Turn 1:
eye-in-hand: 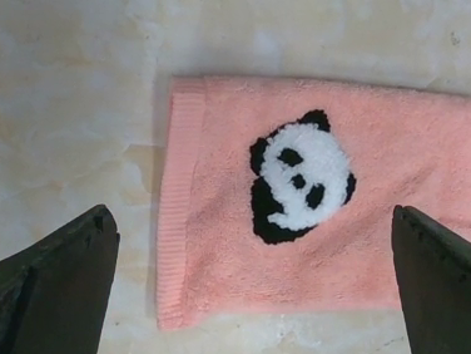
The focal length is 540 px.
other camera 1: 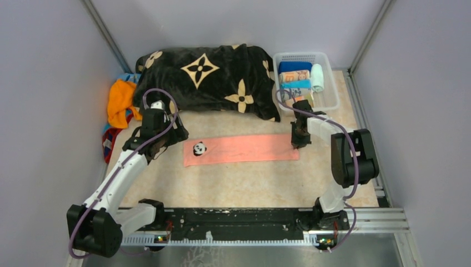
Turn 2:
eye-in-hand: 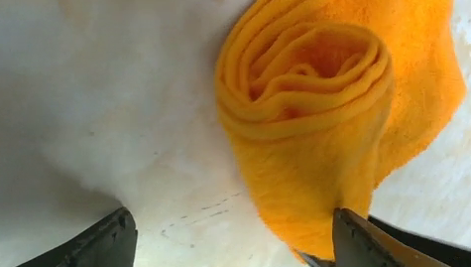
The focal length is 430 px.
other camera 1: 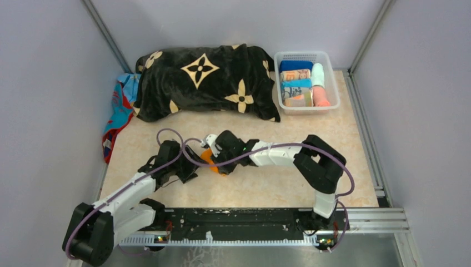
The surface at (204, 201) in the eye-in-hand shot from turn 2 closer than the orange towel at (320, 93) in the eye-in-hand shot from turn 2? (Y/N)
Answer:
N
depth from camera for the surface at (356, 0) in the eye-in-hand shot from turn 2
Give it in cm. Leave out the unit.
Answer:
15.7
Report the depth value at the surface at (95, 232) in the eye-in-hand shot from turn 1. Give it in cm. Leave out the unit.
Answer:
13.1
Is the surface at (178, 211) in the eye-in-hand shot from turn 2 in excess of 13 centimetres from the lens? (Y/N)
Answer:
Y
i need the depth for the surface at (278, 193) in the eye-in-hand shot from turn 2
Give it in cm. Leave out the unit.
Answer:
15.2
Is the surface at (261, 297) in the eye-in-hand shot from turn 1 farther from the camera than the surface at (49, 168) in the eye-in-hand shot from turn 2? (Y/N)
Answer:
Y
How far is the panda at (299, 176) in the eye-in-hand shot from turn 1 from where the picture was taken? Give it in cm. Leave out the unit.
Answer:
28.5
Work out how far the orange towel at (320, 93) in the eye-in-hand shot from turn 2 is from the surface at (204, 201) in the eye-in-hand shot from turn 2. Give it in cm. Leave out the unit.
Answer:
7.0
